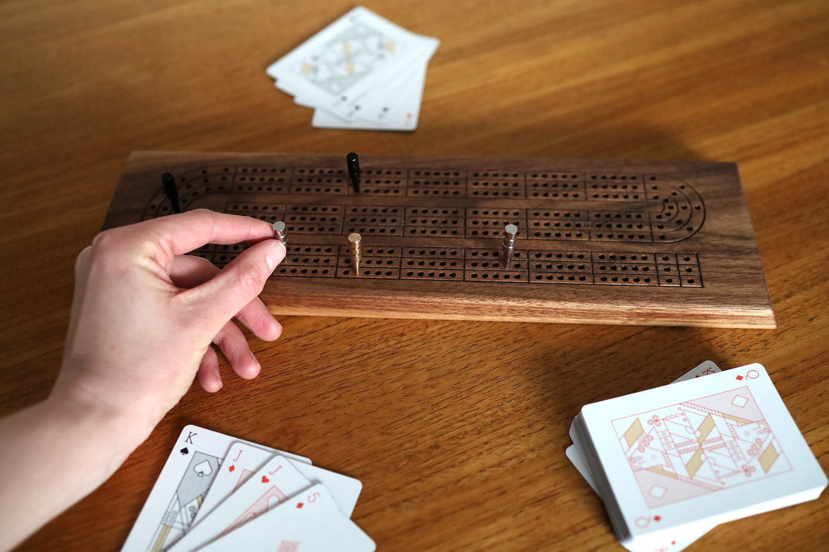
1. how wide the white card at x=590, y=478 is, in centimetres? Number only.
7.5
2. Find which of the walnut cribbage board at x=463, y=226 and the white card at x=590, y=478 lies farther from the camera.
walnut cribbage board
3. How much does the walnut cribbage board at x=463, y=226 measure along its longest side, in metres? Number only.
0.337
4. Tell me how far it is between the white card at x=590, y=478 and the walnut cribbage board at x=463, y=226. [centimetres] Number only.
14.7
